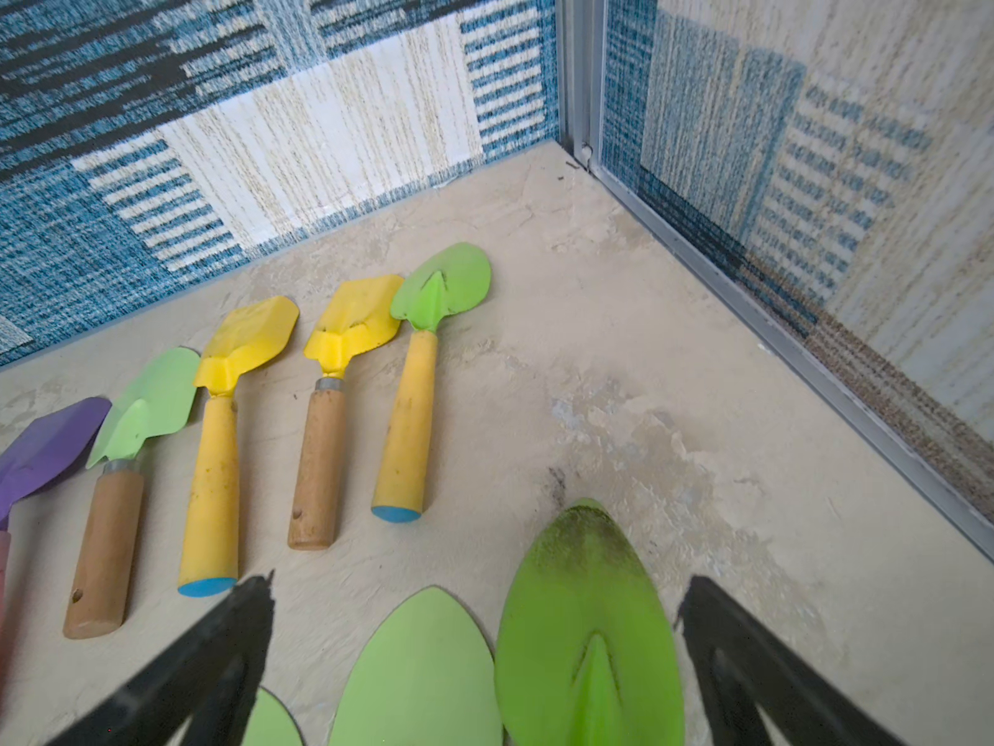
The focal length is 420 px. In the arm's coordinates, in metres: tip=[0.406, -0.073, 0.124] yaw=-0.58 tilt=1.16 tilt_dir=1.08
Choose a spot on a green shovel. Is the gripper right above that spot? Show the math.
Green shovel: pixel (589, 646)
Where the gripper would land: (522, 658)
Gap right in the image ≈ 0.025 m
Gap up in the image ≈ 0.004 m
Image right, in the arm's axes = (cos(yaw), sin(yaw)) = (cos(-0.58), sin(-0.58)) = (0.836, -0.548)
Image up, in the arm's axes = (-sin(yaw), cos(yaw)) = (0.548, 0.836)
Move = gap right · image right + gap up · image up = 0.025 · (0.836, -0.548) + 0.004 · (0.548, 0.836) = (0.023, -0.010) m
Goal = tip + move = (0.406, -0.073) + (0.023, -0.010) = (0.429, -0.083) m
Length of the move = √(0.023² + (-0.010)²) = 0.025 m
Lined up (within 0.02 m)? 0.025 ≥ 0.02, so no
